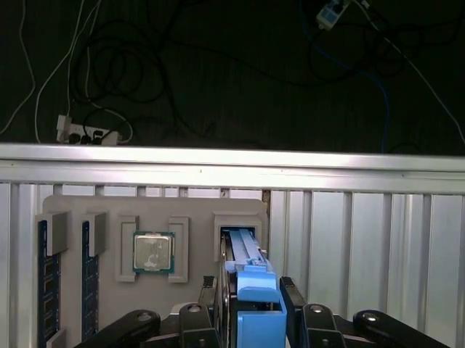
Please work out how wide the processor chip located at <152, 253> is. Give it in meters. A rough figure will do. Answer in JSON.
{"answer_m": 0.04}
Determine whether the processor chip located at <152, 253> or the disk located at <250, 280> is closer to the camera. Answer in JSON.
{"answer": "disk"}
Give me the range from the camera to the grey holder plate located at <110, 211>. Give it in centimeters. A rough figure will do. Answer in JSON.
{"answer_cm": 26}
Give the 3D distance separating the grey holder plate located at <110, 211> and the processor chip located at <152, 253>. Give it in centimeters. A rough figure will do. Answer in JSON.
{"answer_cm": 6}
